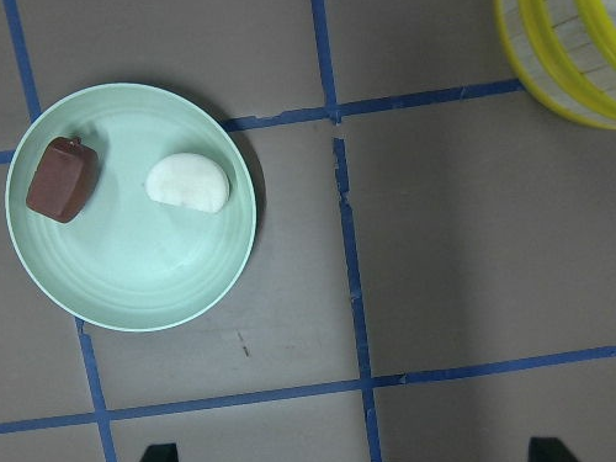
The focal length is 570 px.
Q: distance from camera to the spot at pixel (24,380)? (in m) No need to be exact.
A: 0.50 metres
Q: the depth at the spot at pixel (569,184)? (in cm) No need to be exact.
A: 48 centimetres
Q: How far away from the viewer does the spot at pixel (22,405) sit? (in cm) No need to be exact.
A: 51 centimetres
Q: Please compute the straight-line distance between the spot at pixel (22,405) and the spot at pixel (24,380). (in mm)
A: 25 millimetres
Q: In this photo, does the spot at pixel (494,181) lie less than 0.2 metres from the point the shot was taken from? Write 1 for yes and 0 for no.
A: 0
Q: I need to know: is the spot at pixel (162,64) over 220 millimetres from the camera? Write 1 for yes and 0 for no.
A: 1
